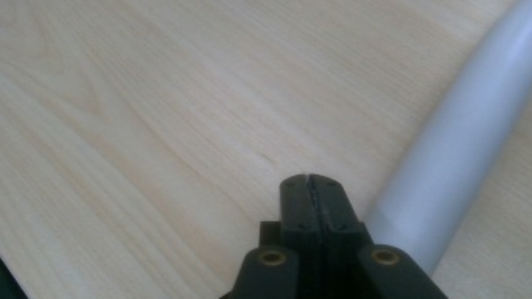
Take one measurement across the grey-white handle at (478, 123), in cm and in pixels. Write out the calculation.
True span ≈ 2.7 cm
Endpoints: (440, 102), (506, 138)
Span in the image = √((506 - 440)² + (138 - 102)²) = 75 px
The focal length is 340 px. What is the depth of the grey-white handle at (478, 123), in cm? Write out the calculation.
Distance = focal length × true span / span in the image = 340 × 2.7 / 75 = 12.2 cm
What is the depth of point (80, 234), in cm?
12.8
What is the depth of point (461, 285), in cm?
11.2
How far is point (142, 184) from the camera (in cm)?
13.3
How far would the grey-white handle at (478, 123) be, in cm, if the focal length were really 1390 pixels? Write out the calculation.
Distance = focal length × true span / span in the image = 1390 × 2.7 / 75 = 50.0 cm
